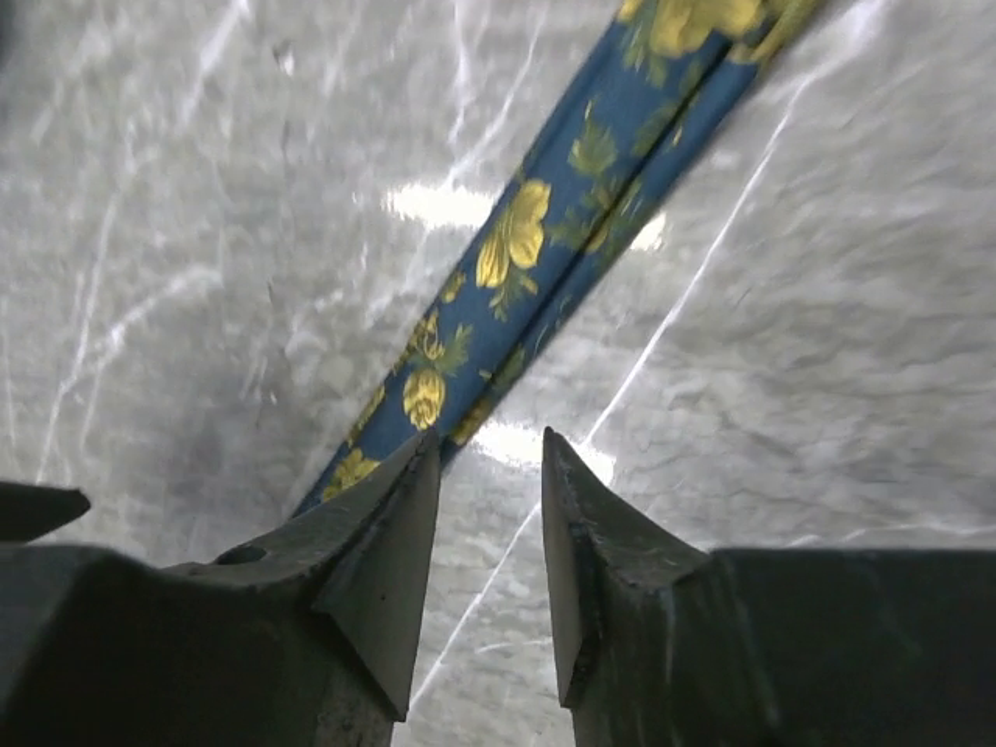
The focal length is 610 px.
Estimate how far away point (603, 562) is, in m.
0.071
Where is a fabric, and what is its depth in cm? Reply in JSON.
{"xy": [673, 63], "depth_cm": 19.8}
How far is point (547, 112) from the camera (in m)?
0.234
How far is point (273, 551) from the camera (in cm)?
7.7
